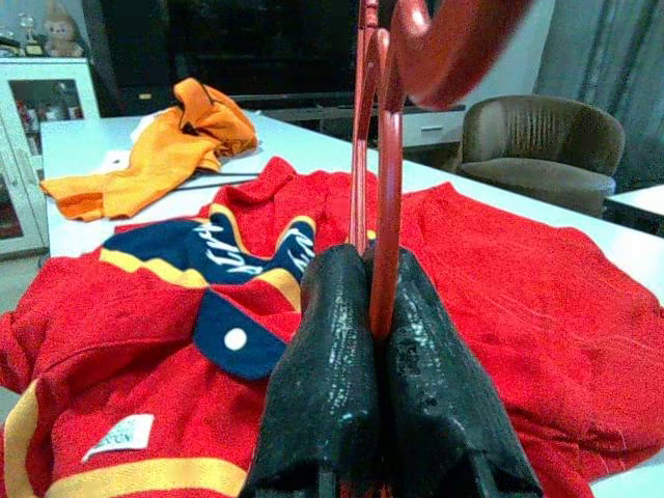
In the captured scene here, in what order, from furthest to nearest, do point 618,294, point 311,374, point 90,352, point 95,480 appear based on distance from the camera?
point 618,294 → point 90,352 → point 95,480 → point 311,374

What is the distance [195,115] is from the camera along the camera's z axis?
845mm

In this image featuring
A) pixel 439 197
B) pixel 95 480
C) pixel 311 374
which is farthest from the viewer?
pixel 439 197

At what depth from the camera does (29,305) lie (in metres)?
0.376

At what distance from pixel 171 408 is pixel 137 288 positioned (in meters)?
0.150

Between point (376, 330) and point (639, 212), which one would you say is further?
point (639, 212)

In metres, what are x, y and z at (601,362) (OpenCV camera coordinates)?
(0.194, 0.083, 0.304)

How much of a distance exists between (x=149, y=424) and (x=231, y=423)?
4.9 cm

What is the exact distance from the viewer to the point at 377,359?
0.069 m

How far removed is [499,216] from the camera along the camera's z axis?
609mm

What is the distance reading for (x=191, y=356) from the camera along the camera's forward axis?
283mm

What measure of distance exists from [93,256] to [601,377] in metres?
0.464

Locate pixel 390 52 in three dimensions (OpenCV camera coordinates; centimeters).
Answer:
(0.9, -2.9, 6.3)

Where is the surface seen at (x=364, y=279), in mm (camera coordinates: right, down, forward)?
(6, 6, 78)

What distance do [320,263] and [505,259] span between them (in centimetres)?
42.3

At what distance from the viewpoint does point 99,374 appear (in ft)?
0.915

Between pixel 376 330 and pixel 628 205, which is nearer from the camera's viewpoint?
pixel 376 330

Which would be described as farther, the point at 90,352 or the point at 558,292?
the point at 558,292

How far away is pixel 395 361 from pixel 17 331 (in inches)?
15.77

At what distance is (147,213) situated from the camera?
62.8 centimetres

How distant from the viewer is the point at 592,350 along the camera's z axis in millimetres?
320

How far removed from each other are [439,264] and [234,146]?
0.628 m

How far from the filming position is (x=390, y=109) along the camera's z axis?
0.213 ft
